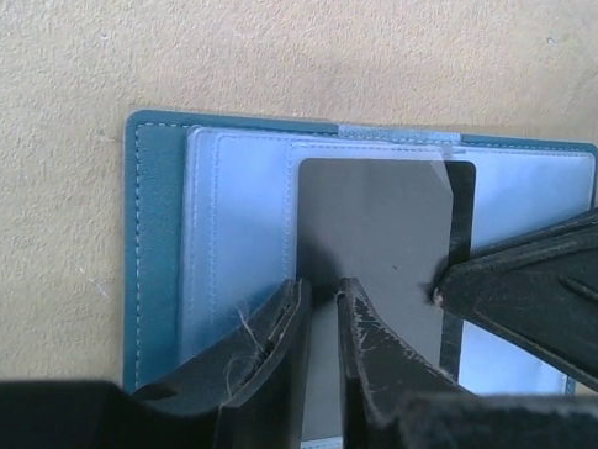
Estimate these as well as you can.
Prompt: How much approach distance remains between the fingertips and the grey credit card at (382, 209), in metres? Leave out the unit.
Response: 0.024

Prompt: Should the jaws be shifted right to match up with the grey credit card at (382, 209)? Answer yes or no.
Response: yes

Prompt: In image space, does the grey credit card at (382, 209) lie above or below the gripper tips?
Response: above

